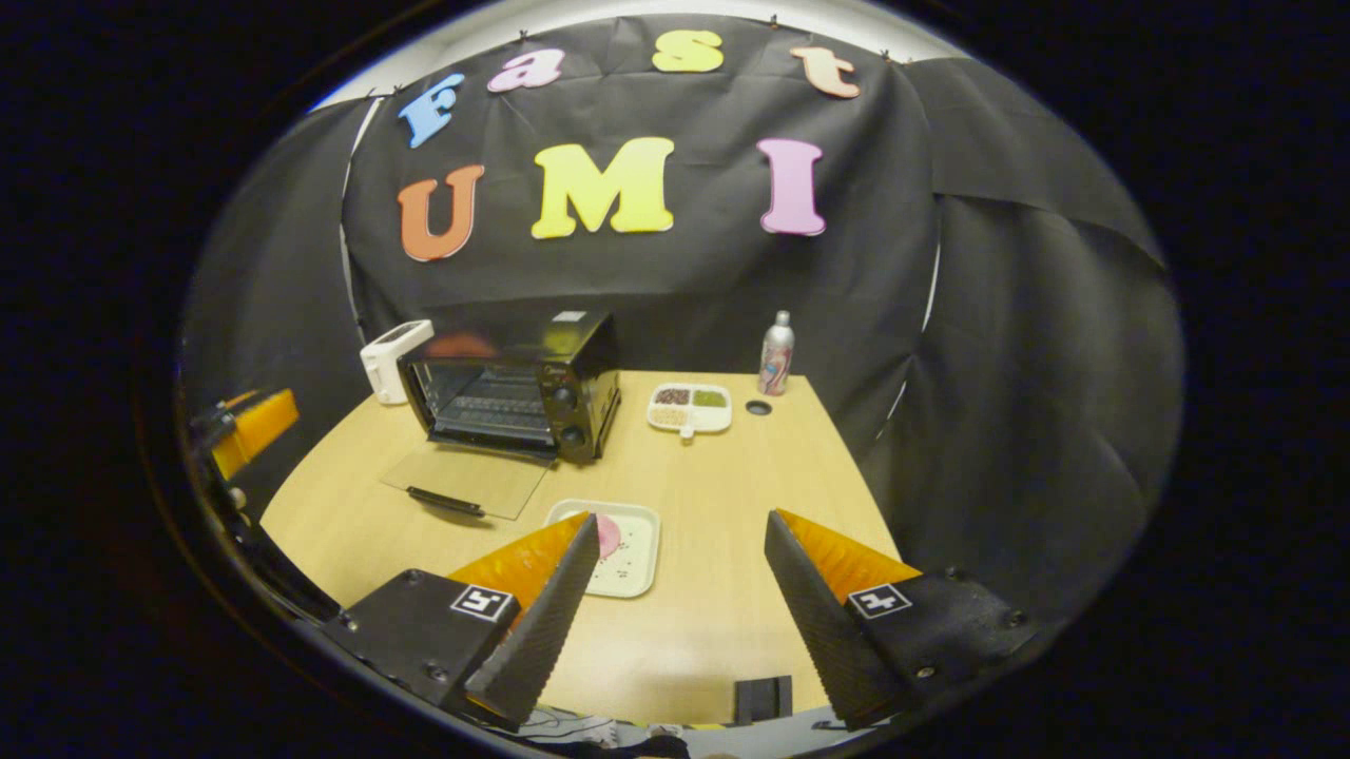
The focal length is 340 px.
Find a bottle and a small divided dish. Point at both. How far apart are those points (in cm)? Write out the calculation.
Bottle: pixel (775, 356), depth ~ 64.5 cm
Small divided dish: pixel (691, 407), depth ~ 64.4 cm
Difference in the image plane ~ 20.2 cm
Depth difference = 64.5 - 64.4 = 0.1 cm
Total distance = sqrt(difference in the image plane**2 + depth difference**2) = sqrt(20.2**2 + 0.1**2) = 20.2 cm
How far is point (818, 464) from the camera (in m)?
0.496
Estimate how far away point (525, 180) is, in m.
0.611
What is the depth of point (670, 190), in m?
0.643
